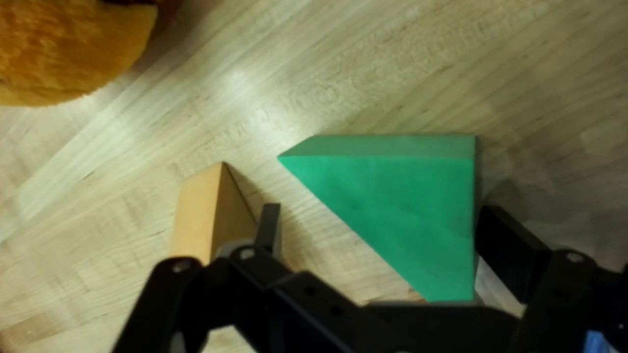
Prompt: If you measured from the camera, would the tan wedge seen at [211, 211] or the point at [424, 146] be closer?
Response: The point at [424, 146]

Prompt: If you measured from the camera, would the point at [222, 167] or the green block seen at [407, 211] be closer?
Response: The green block seen at [407, 211]

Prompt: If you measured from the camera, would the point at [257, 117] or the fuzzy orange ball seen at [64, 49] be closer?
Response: The fuzzy orange ball seen at [64, 49]

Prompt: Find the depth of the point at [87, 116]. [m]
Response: 0.24m

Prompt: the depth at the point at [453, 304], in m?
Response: 0.09m

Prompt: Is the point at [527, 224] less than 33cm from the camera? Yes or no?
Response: Yes

